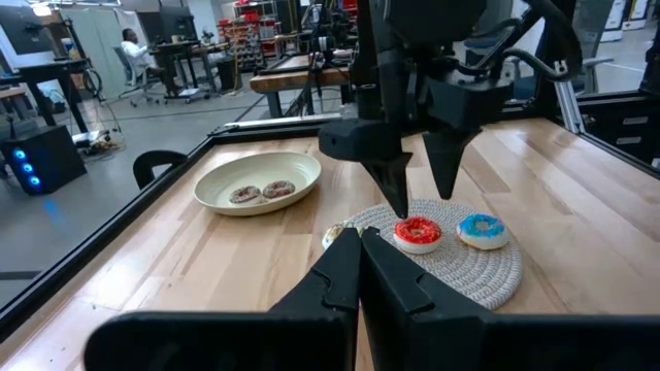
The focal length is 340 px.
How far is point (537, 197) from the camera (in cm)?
44.4
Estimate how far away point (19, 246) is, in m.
2.148
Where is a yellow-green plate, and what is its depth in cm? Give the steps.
Location: (223, 176)
Endpoints: (195, 196), (320, 171)
Size in the image = sqrt((320 - 195)^2 + (196 - 171)^2) = 127 px
Actual size ≈ 19.5 cm
Distance = focal length * actual size / size in the image = 340 * 19.5 / 127 = 52.2 cm
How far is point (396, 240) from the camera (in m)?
0.364
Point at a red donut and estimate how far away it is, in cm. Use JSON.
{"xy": [419, 232], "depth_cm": 36.1}
